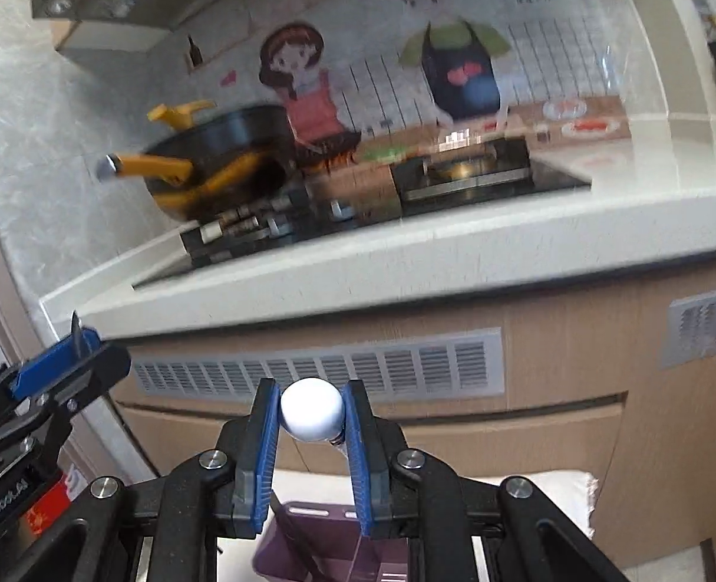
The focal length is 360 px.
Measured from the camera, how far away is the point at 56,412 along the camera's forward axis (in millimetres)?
97

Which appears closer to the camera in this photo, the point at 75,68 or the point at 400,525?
the point at 400,525

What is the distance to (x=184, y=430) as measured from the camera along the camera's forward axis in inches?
22.03

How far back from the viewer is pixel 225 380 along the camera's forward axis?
0.461m

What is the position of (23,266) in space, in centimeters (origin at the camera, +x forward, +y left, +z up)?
(49.8, 66.5, 5.4)

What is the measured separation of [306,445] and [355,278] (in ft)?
0.921

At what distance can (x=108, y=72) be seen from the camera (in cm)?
70.5

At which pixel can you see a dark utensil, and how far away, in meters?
(295, 538), 0.299 meters

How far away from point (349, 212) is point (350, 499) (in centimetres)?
37.7

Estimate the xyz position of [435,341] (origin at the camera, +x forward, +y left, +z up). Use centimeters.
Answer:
(35.0, -7.6, -4.9)

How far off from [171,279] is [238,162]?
0.220 metres

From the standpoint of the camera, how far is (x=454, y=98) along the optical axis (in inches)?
28.64

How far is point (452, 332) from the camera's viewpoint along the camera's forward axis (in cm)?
34.2

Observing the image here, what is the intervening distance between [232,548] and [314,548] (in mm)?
141

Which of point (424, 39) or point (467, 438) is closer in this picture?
point (467, 438)

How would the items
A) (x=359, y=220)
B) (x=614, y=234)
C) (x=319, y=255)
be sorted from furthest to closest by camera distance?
(x=359, y=220), (x=319, y=255), (x=614, y=234)

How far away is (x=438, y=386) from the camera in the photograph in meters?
0.369

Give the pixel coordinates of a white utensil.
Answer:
[311,409]

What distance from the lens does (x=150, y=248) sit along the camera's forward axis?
83.2 cm
